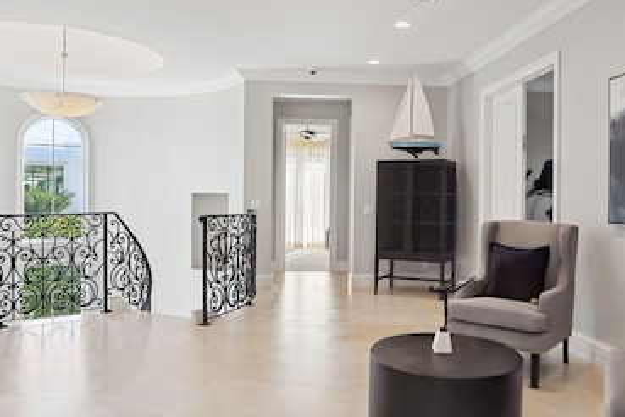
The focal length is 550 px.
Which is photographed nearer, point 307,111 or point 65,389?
point 65,389

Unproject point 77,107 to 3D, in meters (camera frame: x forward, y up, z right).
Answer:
(6.80, 1.23, -2.85)

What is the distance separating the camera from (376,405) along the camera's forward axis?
289 cm

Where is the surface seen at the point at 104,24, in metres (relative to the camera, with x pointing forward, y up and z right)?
(5.54, 1.83, -2.07)

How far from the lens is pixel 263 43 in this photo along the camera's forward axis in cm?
612

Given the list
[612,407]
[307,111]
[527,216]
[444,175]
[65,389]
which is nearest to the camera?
[612,407]

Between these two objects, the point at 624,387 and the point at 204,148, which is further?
the point at 204,148

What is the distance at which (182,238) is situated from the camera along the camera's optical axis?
9.25 meters

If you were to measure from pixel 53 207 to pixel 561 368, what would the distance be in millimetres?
8211

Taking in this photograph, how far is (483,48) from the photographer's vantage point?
6009mm

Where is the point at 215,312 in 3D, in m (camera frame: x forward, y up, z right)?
(5.87, -1.09, -1.01)

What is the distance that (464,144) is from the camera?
703 centimetres

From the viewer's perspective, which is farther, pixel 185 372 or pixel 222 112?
pixel 222 112

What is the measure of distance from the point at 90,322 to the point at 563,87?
490 centimetres

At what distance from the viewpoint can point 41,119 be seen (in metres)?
9.08

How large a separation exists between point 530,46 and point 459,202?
246cm

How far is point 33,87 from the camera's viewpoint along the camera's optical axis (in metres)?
8.92

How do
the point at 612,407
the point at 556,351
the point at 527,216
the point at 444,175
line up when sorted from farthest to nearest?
1. the point at 444,175
2. the point at 527,216
3. the point at 556,351
4. the point at 612,407

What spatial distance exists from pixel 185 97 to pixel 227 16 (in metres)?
4.28

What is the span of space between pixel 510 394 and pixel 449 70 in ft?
17.3

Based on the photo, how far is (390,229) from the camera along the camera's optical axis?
7107 millimetres

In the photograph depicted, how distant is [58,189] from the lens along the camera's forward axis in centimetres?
943

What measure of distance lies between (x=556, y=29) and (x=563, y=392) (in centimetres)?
301
